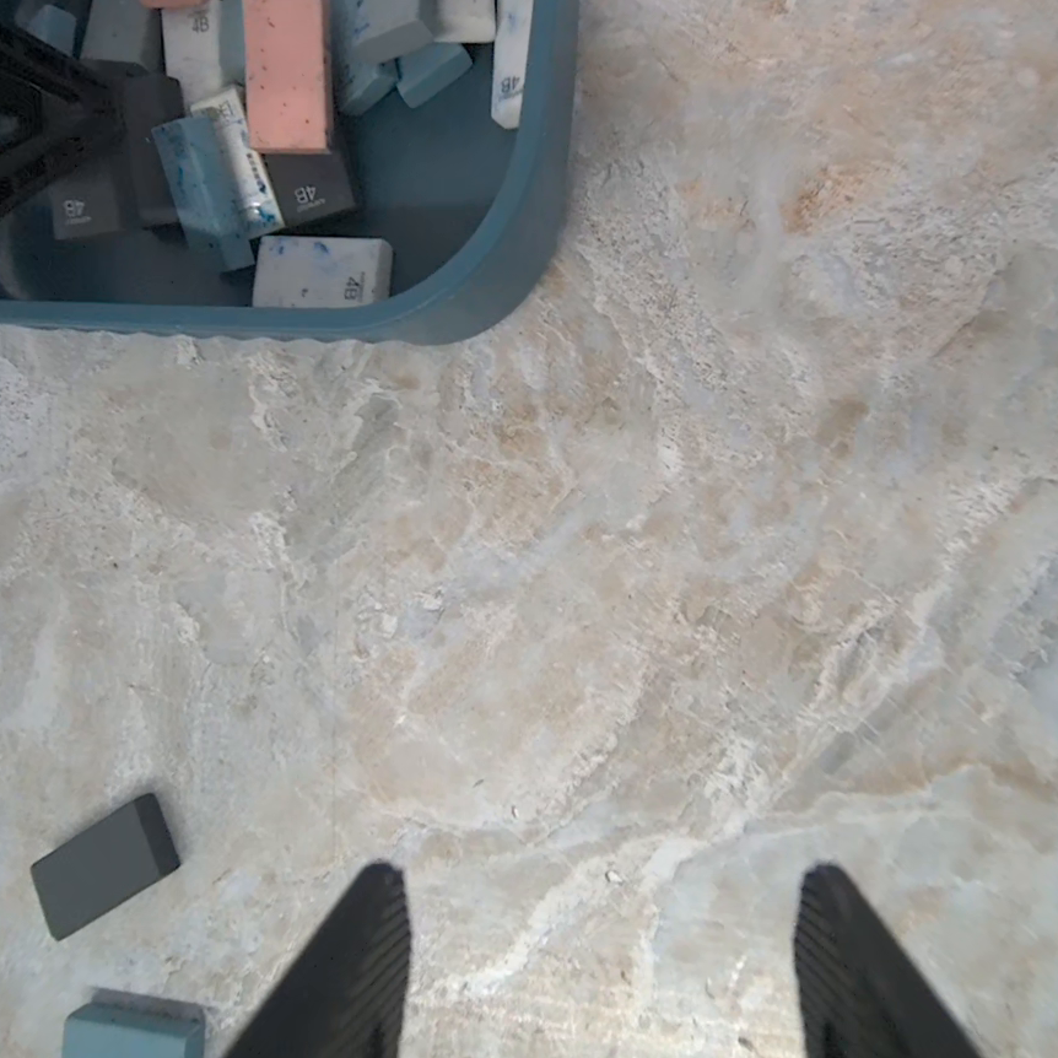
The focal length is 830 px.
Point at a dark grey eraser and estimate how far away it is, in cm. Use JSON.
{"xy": [117, 858], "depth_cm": 26.2}
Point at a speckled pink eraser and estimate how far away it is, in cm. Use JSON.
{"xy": [289, 91], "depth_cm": 25.4}
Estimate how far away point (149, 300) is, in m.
0.292
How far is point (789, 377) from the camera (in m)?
0.244
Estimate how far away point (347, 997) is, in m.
0.074
